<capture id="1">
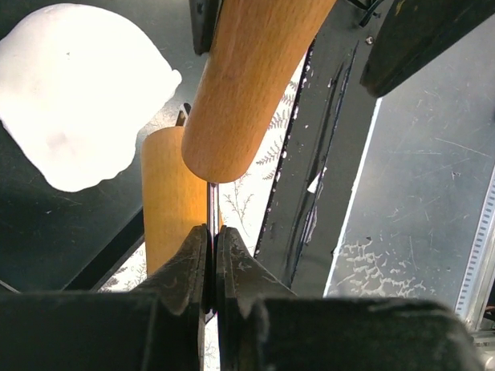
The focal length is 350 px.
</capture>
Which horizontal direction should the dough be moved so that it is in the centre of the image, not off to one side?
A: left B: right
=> B
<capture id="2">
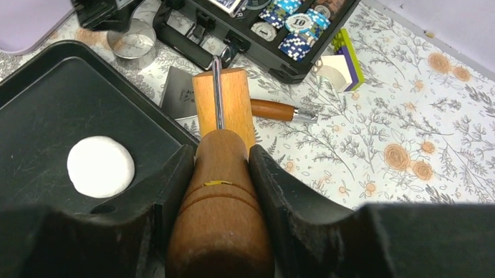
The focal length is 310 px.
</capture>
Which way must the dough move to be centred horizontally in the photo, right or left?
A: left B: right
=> B
